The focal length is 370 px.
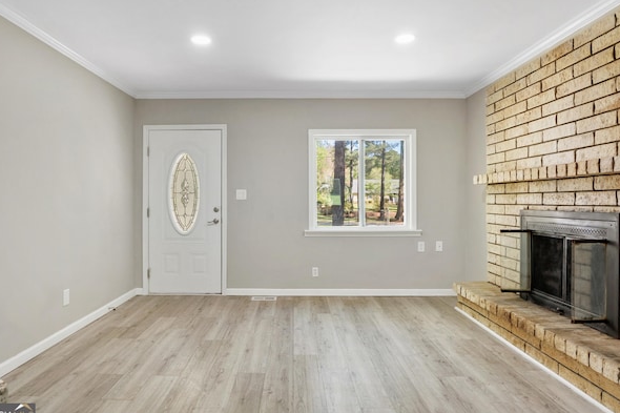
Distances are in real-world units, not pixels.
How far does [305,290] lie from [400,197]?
1.66 metres

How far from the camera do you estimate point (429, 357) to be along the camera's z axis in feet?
9.18

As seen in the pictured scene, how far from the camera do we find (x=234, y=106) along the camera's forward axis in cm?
447

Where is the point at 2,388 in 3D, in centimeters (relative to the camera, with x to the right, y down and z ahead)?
(-119, 70, 142)

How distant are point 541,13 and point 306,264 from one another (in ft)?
10.7

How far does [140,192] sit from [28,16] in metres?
2.24

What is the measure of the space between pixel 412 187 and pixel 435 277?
114 centimetres

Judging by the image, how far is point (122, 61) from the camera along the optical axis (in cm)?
344

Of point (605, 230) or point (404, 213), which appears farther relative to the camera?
point (404, 213)

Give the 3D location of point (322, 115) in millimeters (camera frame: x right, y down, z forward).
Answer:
(145, -1116, 4491)

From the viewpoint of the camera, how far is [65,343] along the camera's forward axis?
303 centimetres

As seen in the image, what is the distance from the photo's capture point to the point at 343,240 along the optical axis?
4.51 m

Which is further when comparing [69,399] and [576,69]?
[576,69]

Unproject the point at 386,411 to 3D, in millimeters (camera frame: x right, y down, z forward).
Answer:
(425, 1145, 2088)

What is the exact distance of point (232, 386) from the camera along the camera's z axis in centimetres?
235

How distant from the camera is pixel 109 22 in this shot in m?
2.69

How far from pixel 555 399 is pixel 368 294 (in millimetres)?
2387

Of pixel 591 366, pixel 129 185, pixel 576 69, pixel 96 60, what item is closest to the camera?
pixel 591 366

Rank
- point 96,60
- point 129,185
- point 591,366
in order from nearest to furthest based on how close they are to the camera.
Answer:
point 591,366, point 96,60, point 129,185

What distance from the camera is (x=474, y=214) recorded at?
4.34m

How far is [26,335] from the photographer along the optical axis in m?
2.69

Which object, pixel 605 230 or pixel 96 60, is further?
pixel 96 60

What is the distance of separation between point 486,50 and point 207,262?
3.68 meters
